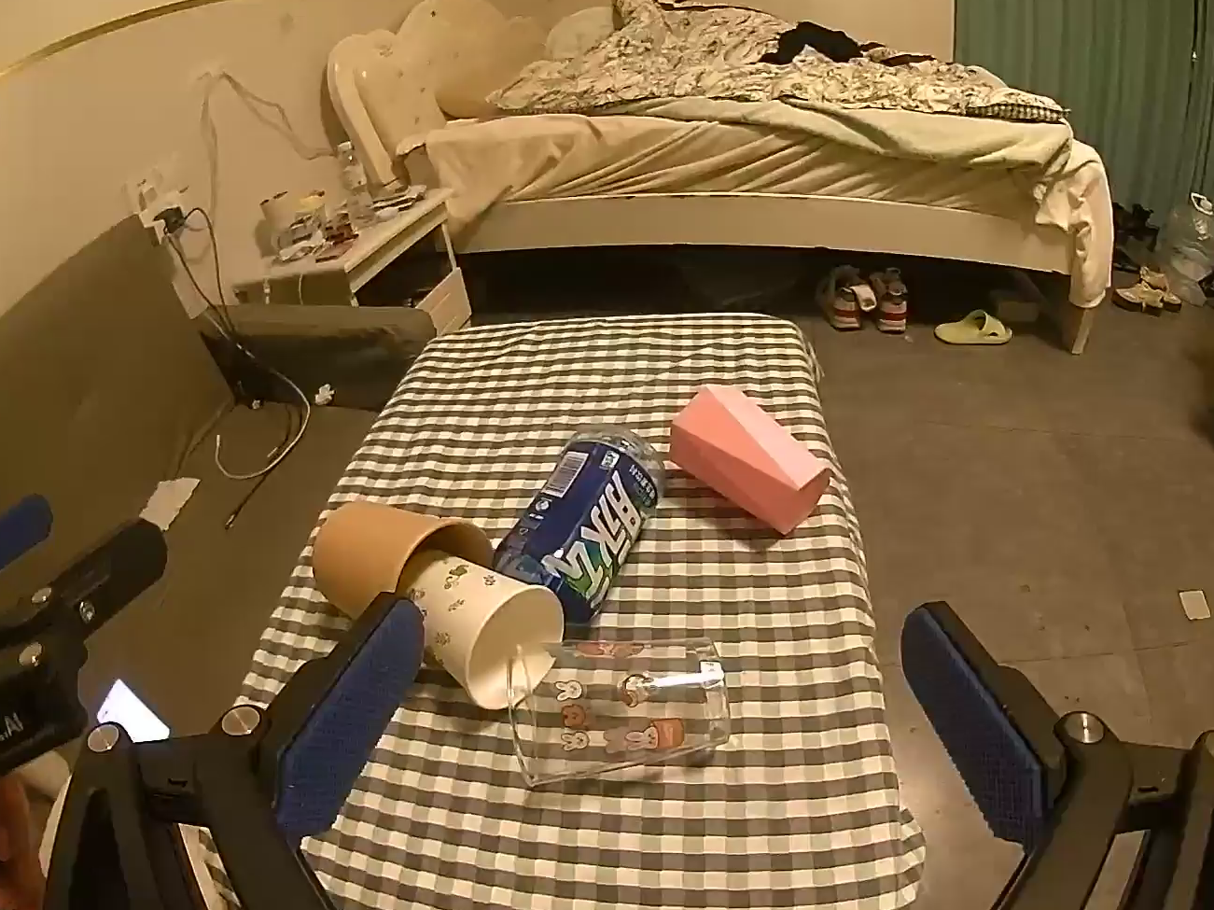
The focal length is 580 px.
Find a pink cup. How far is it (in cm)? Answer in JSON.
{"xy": [750, 471], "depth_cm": 35.2}
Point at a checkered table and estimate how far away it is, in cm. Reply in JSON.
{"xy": [628, 852], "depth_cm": 22.1}
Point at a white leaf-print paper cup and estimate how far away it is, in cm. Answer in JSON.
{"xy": [488, 629], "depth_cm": 25.5}
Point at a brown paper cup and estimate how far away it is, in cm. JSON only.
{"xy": [376, 553], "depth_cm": 27.3}
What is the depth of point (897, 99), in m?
1.16
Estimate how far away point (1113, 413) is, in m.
1.19
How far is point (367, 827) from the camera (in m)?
0.22
